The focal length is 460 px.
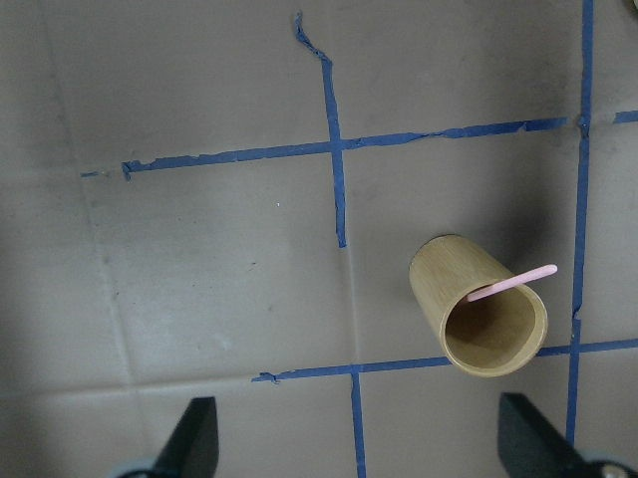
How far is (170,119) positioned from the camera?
433mm

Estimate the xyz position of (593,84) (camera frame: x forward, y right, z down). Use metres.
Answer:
(0.423, 0.248, -0.140)

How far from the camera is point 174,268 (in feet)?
1.542

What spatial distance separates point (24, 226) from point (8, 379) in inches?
7.11

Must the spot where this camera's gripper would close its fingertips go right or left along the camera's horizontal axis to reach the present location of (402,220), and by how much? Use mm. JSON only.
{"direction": "right", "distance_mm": 66}

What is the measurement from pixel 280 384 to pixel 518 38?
1.369 ft

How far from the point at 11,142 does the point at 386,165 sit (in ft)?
1.181

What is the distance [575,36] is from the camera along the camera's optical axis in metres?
0.413

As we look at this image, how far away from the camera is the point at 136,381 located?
1.652 feet

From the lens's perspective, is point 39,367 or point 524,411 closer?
point 524,411

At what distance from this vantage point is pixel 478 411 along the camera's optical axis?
511 millimetres

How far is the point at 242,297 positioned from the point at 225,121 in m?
0.177

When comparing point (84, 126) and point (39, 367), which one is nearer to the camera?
point (84, 126)

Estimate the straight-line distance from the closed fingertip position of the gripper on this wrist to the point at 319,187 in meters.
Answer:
0.308

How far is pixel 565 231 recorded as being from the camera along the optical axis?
1.503 feet

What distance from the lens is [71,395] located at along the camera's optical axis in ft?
1.670

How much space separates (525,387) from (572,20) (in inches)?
14.62

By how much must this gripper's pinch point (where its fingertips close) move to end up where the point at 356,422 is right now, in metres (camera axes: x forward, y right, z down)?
(0.355, 0.024, 0.149)

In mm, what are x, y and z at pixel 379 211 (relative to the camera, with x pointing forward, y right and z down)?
(454, 53, -24)

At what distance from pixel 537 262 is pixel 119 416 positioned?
1.583 ft

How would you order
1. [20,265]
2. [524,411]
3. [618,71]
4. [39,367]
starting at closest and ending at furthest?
[524,411]
[618,71]
[20,265]
[39,367]

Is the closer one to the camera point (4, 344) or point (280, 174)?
point (280, 174)

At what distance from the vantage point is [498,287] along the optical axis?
0.336m

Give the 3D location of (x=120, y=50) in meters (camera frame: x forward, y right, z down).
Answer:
(0.418, -0.186, -0.169)

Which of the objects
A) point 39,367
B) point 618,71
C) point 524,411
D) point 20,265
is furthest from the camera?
point 39,367

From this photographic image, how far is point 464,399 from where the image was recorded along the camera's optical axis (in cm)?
50.7

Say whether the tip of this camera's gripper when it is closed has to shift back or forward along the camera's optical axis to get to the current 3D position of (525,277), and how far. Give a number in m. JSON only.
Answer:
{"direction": "forward", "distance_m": 0.174}
